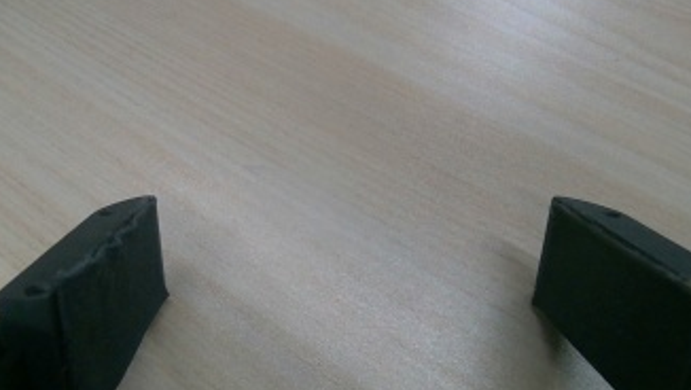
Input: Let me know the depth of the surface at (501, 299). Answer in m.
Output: About 0.109 m
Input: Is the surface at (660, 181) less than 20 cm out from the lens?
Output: Yep
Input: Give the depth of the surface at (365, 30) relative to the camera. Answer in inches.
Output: About 5.7 in
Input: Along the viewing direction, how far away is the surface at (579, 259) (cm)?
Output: About 8.1 cm
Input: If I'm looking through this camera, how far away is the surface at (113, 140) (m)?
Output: About 0.119 m
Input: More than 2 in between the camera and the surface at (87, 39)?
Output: Yep
